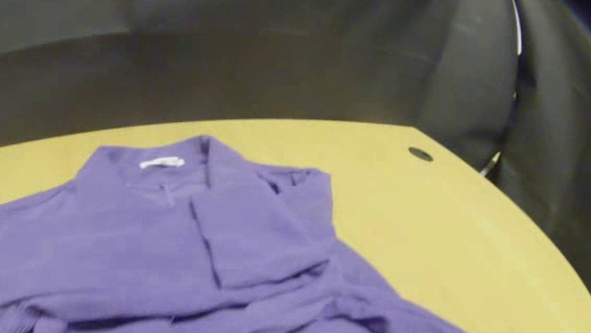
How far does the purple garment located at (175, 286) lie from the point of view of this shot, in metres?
0.195 metres
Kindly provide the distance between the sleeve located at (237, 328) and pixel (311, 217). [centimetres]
14.6 centimetres
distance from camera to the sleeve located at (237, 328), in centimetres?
18.5 centimetres
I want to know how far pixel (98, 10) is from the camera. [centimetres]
39.4 centimetres
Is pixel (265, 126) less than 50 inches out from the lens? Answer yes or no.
yes
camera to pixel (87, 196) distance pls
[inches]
11.3 inches
